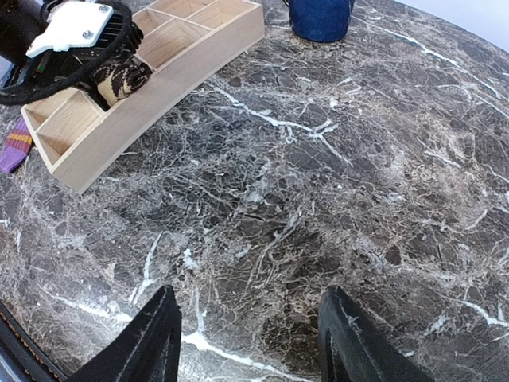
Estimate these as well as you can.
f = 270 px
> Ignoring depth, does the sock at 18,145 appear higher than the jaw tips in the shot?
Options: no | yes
yes
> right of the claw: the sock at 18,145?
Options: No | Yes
No
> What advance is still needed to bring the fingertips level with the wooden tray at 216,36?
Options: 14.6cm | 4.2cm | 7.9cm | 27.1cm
27.1cm
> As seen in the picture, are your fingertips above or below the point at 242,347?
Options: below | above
above
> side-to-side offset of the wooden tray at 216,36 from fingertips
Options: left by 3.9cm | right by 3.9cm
left by 3.9cm
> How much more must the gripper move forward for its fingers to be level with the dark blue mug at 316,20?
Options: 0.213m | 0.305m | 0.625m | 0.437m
0.305m
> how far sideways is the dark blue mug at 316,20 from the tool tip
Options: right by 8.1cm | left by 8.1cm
right by 8.1cm
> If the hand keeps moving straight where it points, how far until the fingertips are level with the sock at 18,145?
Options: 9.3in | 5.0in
9.3in
